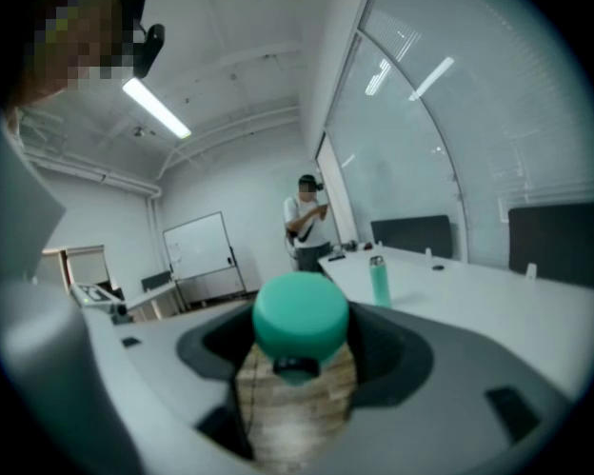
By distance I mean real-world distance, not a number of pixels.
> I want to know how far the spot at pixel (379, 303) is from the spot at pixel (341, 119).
1.71m
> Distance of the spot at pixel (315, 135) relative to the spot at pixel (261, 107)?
1.40m
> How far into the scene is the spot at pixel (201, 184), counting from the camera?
2.89m
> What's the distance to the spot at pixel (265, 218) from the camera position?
2.96m
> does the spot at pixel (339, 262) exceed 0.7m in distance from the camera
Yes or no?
yes
